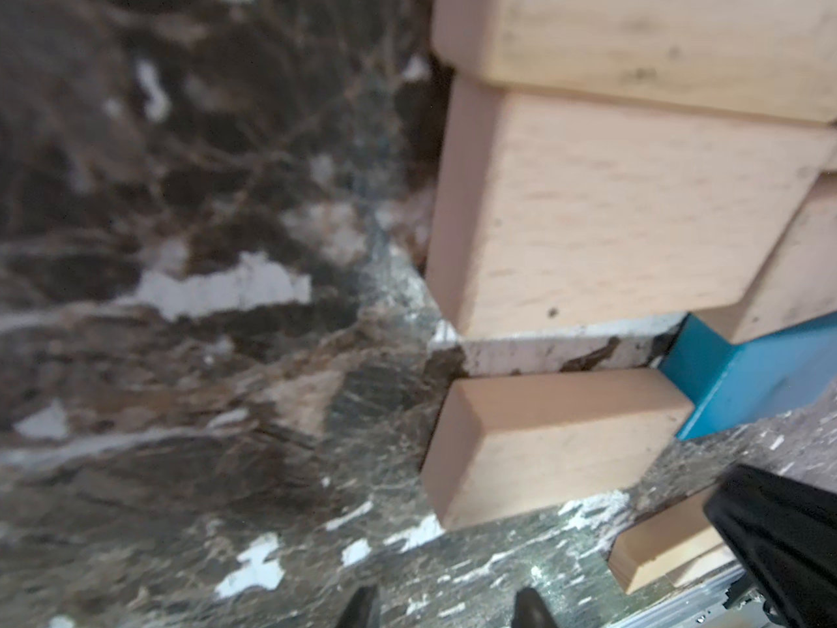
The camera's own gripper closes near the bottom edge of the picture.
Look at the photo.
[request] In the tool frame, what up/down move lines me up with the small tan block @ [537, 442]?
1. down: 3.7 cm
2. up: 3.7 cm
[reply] 2.
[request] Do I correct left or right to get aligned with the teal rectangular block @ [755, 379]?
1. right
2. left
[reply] 1.
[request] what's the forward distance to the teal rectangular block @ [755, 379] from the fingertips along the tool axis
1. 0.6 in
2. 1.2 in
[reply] 2.
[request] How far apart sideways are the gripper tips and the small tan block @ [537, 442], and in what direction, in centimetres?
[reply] Right: 1.7 cm.
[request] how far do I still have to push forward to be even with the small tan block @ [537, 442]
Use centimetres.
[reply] 0.8 cm.
